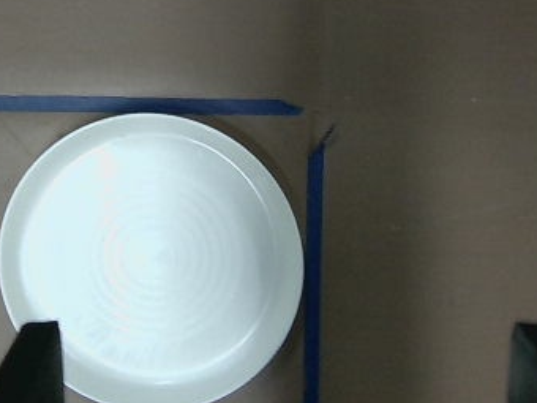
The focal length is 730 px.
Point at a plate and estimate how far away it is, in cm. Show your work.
Pixel: (150, 236)
Edge pixels: (52, 148), (255, 375)
Size in pixels = √((255 − 52)² + (375 − 148)²) = 305 px
Real size ≈ 18.9 cm
Depth = focal length × real size ÷ size in pixels = 730 × 18.9 ÷ 305 = 45.2 cm
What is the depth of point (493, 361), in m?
0.459
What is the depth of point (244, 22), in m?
0.443
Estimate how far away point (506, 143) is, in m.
0.445
